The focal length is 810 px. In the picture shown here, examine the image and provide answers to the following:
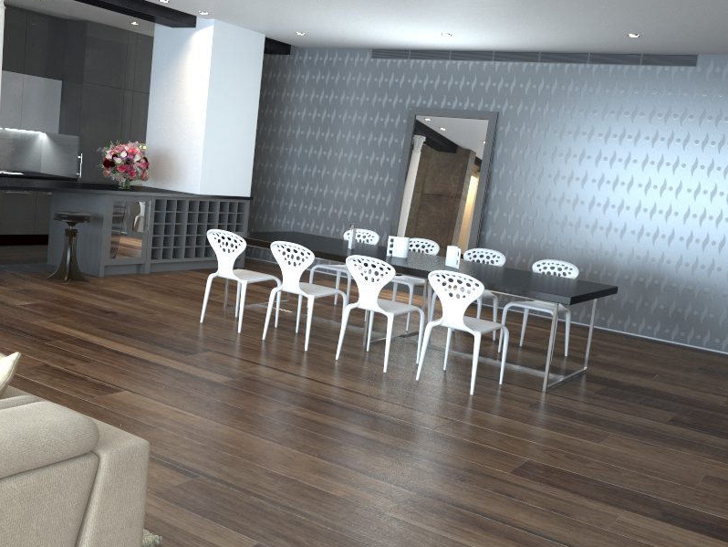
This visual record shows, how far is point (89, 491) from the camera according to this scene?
228cm

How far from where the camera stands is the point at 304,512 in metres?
3.44

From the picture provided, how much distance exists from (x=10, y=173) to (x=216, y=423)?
7104 mm

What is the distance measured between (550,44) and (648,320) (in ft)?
10.3

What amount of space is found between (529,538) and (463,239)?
6423mm

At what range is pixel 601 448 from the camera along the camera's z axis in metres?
4.75

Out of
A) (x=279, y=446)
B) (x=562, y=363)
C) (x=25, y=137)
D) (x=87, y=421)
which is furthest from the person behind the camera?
(x=25, y=137)

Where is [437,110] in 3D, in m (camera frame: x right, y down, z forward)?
(0.90, -1.99, 9.89)

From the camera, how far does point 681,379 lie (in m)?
6.86

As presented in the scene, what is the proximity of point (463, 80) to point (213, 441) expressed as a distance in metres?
6.71

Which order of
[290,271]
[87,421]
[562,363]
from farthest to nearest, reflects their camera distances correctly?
[562,363] > [290,271] > [87,421]

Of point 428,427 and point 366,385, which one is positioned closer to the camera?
point 428,427

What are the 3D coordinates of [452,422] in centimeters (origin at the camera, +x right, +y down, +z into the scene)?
(54, 91, 494)

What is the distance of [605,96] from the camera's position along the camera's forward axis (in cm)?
883

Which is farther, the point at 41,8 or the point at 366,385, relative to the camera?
the point at 41,8

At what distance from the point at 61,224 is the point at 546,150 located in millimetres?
5526

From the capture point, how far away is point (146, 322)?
6722 mm

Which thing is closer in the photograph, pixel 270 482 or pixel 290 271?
pixel 270 482

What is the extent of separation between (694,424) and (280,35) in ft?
22.7

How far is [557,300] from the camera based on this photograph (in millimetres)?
5752

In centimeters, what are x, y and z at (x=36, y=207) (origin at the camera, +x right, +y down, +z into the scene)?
(-423, -85, 1044)

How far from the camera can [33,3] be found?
974 centimetres

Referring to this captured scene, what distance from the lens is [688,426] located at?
542cm
